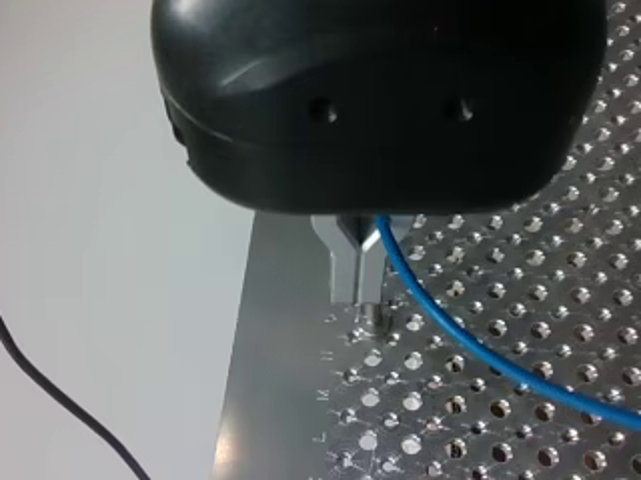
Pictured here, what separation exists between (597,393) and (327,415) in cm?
12.6

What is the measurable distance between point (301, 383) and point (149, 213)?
14.4 centimetres

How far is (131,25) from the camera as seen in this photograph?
447 mm

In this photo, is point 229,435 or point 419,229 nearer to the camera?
point 229,435

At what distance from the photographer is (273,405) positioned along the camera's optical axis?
0.971ft

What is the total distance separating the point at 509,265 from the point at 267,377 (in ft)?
0.452

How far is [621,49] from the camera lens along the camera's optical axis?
0.378 meters

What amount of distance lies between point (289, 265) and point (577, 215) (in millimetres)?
156

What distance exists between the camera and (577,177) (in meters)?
0.339

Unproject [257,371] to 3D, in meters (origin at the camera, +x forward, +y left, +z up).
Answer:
(0.305, 0.032, -0.066)

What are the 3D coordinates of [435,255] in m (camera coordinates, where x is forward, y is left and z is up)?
(0.325, -0.061, -0.008)

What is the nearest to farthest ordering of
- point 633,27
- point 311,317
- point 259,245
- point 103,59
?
point 311,317 → point 259,245 → point 633,27 → point 103,59

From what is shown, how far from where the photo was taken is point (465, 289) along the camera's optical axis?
314 millimetres

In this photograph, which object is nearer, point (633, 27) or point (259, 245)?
point (259, 245)

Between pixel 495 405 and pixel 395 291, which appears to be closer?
pixel 495 405

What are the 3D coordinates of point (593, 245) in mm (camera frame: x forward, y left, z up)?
(318, -141, -3)

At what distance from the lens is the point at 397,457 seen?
0.279 m

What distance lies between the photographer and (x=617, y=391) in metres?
0.284

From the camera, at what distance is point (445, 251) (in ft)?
1.068

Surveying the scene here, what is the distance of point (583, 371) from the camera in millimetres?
293

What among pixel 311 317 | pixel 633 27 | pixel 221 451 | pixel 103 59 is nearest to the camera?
pixel 221 451

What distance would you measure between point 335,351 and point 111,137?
0.211 m

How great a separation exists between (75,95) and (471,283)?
0.295 meters
